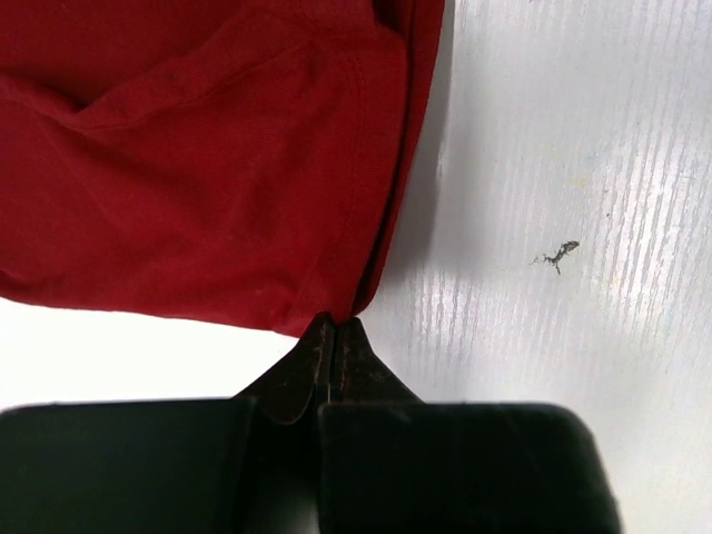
[request] Does the small dark scuff at pixel x=554, y=257 fall at a range of less than 80 millimeters from the camera?
[reply] no
[request] Tell me how far into the scene the hem at pixel x=334, y=298 sits, measured from the camera. No need to be exact.
[reply] 170 millimeters
[request] Camera distance of point x=443, y=247? No need to be exact.
[reply] 165 millimeters
[request] From the camera's point of view, which is nearer: point x=234, y=137 or point x=142, y=511?
[reply] point x=142, y=511
